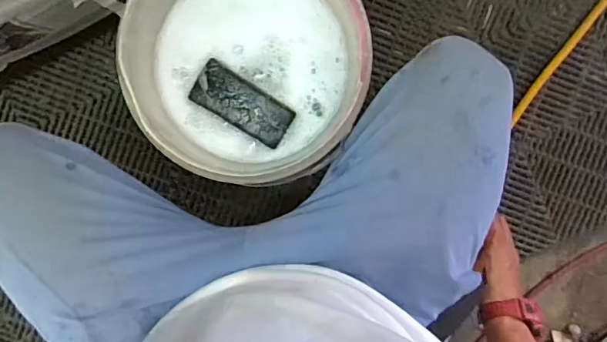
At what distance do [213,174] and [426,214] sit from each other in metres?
0.254

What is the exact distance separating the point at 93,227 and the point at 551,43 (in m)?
0.808

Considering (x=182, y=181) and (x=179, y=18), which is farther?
(x=182, y=181)

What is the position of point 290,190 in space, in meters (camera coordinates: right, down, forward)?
(-0.023, 0.036, 0.886)

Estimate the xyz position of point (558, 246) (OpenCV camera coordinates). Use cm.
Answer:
(49.4, 14.5, 93.3)

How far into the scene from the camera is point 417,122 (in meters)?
0.547

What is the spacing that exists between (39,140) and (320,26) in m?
0.386

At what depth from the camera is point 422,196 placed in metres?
0.540

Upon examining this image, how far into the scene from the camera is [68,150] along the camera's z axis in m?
0.590

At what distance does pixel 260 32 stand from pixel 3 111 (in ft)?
1.772

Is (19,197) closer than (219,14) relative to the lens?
Yes

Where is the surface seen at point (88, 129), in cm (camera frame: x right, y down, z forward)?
(-39.8, -7.6, 89.5)

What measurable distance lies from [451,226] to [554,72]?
50.2 centimetres

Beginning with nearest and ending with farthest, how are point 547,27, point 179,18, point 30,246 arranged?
point 30,246 → point 179,18 → point 547,27

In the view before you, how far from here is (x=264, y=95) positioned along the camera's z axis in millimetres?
670

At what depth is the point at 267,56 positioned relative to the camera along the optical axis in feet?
2.220

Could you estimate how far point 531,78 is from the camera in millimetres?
871

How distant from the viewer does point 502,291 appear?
2.102 feet

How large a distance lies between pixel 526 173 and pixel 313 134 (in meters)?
0.459

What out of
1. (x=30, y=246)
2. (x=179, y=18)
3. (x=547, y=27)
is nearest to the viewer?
(x=30, y=246)

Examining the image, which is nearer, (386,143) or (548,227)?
(386,143)

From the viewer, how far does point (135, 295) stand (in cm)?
55.6

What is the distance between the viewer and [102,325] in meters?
0.533
